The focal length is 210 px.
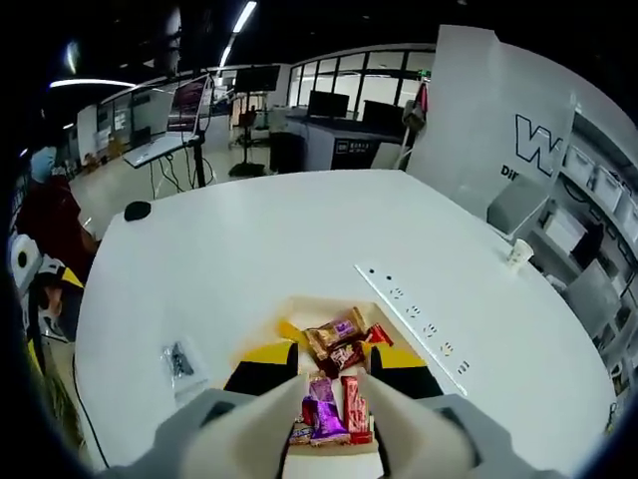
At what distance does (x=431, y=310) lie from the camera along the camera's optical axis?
312 mm

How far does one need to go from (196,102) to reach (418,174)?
7.960 feet

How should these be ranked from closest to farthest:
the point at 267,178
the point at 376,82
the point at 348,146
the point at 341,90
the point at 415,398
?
1. the point at 415,398
2. the point at 267,178
3. the point at 348,146
4. the point at 376,82
5. the point at 341,90

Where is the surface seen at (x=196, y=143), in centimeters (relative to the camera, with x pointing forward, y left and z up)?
(61.1, 51.2, 40.4)

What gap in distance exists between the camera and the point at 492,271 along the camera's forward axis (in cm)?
42.4

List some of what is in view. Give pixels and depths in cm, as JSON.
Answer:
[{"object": "white power strip", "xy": [417, 327], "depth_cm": 28.3}, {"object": "snacks", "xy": [334, 369], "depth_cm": 20.9}]

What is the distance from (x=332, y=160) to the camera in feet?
6.542

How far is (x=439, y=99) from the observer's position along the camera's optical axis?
1.720 m

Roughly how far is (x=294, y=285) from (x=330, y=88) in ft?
16.918

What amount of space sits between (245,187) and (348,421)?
0.589 meters

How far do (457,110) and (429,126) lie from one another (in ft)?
1.373

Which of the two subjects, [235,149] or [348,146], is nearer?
[348,146]

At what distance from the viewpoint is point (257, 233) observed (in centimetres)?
40.1

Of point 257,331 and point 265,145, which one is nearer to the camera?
point 257,331

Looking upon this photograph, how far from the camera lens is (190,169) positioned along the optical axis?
2.504 meters

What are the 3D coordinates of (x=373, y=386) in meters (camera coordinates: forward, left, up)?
(0.081, -0.020, -0.064)

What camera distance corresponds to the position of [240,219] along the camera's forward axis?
42.9cm

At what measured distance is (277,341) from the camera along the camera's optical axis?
0.742 feet
